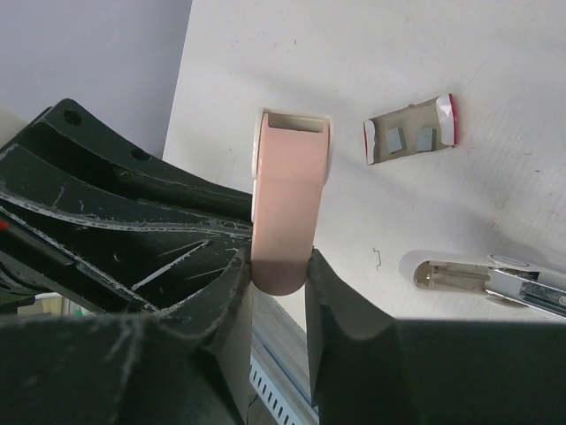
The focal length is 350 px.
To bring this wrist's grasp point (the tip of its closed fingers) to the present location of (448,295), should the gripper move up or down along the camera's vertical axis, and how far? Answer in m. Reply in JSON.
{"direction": "down", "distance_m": 0.041}

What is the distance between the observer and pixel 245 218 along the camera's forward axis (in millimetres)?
166

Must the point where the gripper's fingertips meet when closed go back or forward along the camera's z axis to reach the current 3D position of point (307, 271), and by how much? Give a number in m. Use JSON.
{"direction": "back", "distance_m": 0.021}

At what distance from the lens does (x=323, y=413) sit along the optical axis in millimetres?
86

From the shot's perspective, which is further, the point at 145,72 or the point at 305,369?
the point at 145,72

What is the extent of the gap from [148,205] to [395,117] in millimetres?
208

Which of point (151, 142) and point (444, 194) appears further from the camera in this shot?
point (151, 142)

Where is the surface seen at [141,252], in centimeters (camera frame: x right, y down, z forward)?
(-6.9, 1.8, 16.6)

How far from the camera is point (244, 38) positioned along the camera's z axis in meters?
0.447

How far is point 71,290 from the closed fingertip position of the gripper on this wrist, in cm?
10.1

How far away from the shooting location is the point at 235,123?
46.3cm

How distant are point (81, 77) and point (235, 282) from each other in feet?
2.092

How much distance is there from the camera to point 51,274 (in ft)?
0.510

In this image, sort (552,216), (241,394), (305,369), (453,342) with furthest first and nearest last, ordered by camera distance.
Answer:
(305,369) → (552,216) → (241,394) → (453,342)

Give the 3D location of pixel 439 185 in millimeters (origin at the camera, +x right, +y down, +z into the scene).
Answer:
(116, -22, 256)

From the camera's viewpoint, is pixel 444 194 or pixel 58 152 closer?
pixel 58 152

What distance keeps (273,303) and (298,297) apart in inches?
1.81

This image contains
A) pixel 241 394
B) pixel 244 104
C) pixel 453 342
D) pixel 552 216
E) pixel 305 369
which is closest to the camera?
pixel 453 342

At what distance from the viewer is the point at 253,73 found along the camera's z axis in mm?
432

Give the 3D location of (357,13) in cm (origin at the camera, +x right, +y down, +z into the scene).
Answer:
(6.7, -18.3, 31.0)

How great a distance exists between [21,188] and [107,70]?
22.45 inches

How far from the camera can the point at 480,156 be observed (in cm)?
23.4

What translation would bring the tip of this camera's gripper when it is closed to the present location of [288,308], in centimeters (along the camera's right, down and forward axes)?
(0.6, 8.7, 23.5)

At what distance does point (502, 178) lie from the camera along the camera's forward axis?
0.224m

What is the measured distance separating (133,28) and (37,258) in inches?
22.60

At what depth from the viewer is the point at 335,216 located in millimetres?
333

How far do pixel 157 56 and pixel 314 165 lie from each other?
0.645 metres
